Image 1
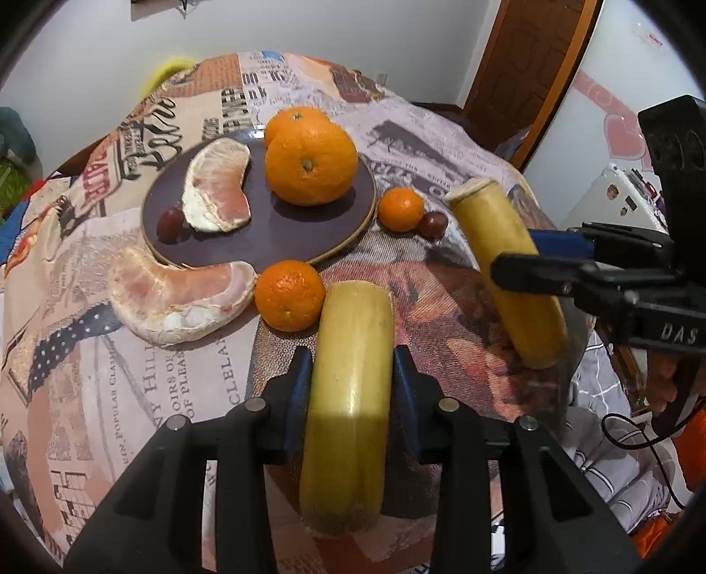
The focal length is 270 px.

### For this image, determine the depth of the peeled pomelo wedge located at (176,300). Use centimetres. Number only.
12.0

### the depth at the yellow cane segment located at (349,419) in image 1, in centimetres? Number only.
9.0

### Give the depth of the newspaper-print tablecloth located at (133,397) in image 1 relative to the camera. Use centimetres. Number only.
10.2

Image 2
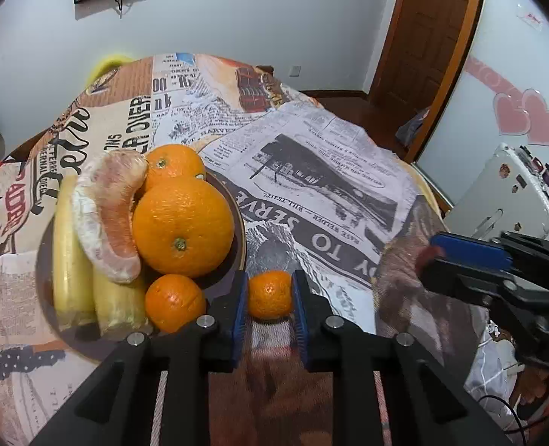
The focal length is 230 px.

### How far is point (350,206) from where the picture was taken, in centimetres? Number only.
22.3

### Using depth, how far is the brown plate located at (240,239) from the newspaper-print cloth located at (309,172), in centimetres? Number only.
11.9

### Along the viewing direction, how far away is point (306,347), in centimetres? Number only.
7.2

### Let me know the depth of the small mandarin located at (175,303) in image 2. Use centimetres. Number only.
11.2

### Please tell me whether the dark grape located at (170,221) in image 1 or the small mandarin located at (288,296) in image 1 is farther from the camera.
dark grape

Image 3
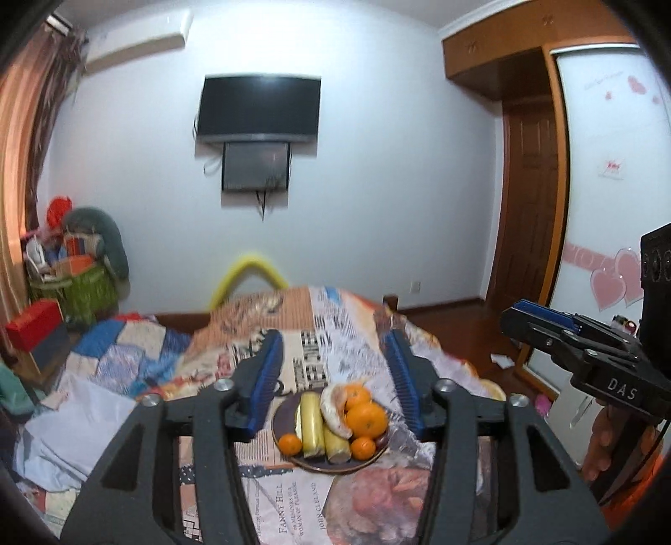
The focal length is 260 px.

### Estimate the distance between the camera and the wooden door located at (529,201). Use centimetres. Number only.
167.4

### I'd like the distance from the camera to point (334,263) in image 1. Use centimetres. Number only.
17.4

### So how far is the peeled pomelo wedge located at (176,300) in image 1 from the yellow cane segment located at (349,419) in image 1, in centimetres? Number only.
10.4

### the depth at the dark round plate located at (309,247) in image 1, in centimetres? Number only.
17.2

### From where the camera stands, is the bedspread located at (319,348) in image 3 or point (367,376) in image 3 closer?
point (367,376) in image 3

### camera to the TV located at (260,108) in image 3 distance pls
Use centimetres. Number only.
123.9

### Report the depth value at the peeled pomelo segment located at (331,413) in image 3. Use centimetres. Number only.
34.0

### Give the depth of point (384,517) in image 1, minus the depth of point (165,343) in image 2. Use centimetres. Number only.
2.7

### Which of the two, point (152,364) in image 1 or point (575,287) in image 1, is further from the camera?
point (152,364) in image 1

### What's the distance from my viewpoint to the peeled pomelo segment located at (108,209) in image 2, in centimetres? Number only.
11.4

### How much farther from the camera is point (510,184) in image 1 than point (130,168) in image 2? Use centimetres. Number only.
16.6

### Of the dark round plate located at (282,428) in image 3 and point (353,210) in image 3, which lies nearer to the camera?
dark round plate located at (282,428) in image 3

